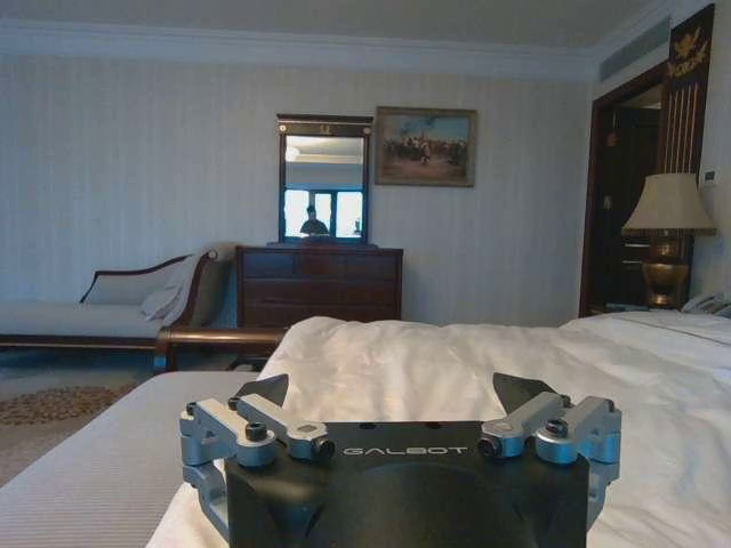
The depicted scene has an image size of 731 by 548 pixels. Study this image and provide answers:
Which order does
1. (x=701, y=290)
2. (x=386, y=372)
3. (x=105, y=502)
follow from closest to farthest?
(x=105, y=502)
(x=386, y=372)
(x=701, y=290)

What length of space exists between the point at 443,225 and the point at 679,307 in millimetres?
1738

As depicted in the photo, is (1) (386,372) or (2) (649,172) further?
(2) (649,172)

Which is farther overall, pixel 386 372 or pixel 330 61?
pixel 330 61

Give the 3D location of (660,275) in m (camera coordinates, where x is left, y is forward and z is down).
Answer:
(-1.584, 2.417, -0.025)

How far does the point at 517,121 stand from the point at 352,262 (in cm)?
181.6

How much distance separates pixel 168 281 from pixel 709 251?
10.796 ft

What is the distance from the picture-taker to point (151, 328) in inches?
112.10

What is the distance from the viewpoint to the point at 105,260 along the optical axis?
138.00 inches

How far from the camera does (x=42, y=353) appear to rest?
11.190 feet

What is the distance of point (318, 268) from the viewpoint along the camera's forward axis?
10.298 ft

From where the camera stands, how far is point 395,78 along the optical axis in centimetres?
353.2

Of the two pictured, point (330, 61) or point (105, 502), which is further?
point (330, 61)

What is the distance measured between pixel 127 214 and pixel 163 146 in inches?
23.52

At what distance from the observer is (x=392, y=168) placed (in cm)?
357.9

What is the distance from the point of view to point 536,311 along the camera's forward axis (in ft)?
12.293

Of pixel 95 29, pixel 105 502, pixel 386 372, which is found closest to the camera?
pixel 105 502

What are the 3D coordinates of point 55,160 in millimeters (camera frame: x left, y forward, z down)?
(2402, 3433, -923)

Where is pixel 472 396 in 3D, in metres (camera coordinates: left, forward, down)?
(-0.202, 0.868, 0.225)

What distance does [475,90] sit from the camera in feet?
11.747

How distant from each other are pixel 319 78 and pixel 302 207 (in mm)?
1012

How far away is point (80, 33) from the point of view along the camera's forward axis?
3.366m

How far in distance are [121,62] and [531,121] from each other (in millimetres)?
3234
